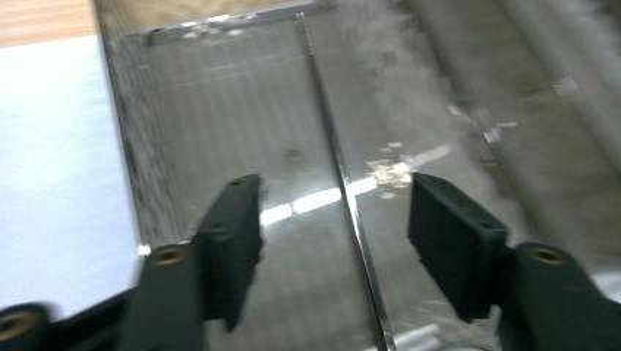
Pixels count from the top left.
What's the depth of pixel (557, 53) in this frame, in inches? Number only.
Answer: 10.5
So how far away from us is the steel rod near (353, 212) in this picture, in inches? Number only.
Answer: 7.9
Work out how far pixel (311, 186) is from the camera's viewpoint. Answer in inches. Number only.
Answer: 8.0
